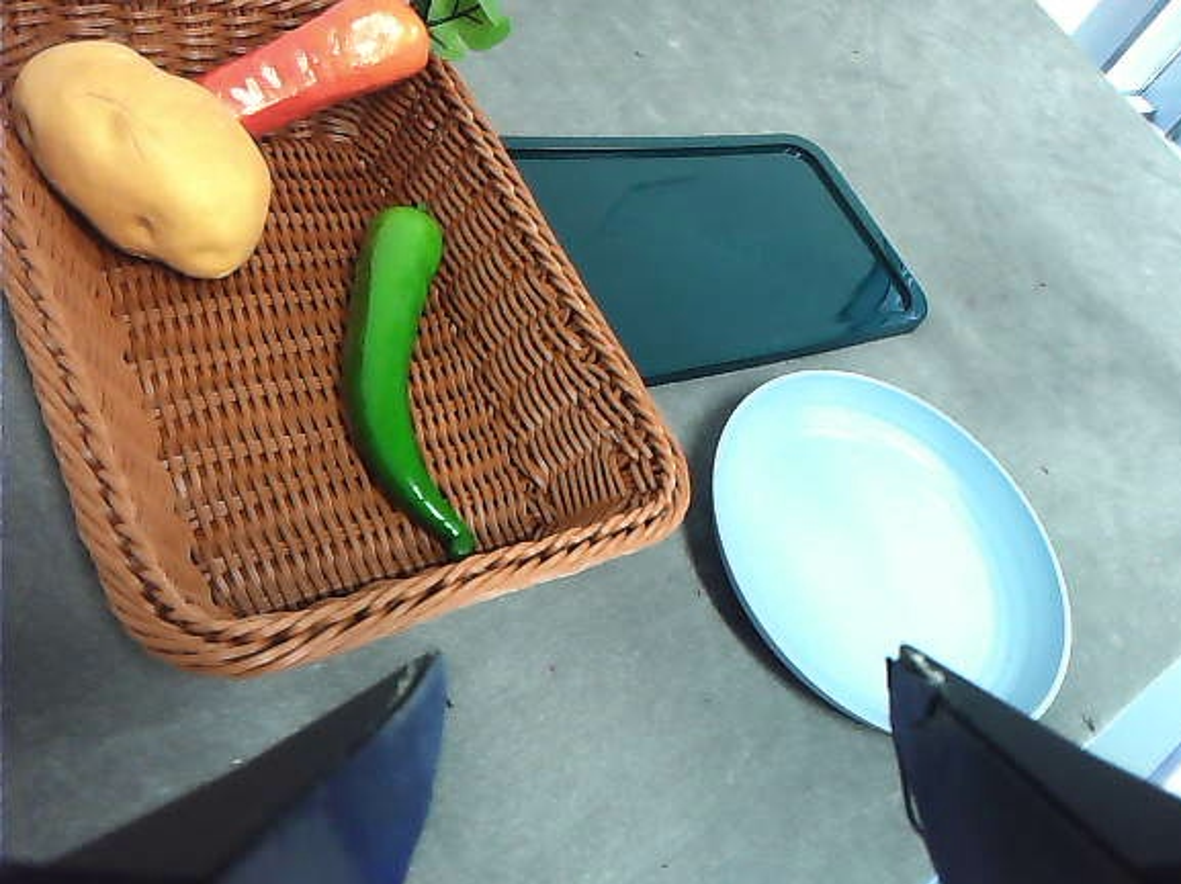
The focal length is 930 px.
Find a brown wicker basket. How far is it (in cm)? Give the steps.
Position in the image: (596, 338)
Opposite edges: (33, 373), (534, 202)
Size in pixels = √((534 − 33)² + (373 − 202)²) = 529 px
True size ≈ 20.4 cm
Distance from the camera = focal length × true size ÷ size in pixels = 930 × 20.4 ÷ 529 = 35.9 cm
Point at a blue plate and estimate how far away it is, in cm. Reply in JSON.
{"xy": [891, 537], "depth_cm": 46.8}
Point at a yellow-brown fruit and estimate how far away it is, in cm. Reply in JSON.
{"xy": [142, 156], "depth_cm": 32.0}
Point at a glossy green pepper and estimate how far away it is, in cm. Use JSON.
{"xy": [385, 367], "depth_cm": 35.6}
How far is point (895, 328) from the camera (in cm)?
56.0
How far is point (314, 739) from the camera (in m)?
0.101
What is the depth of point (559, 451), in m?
0.382
